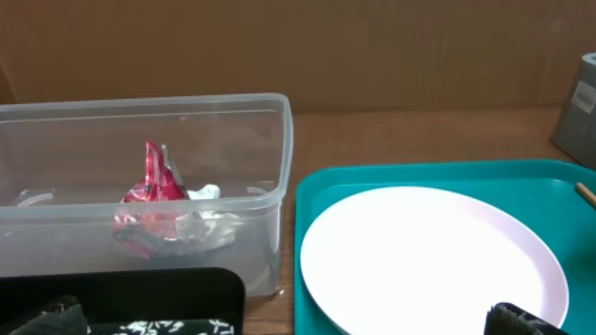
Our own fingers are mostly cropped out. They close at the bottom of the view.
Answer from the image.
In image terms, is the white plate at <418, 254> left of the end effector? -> no
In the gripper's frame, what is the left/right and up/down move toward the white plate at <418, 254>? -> right 0.107 m, down 0.137 m
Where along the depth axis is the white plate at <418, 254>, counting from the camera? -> roughly 0.339 m
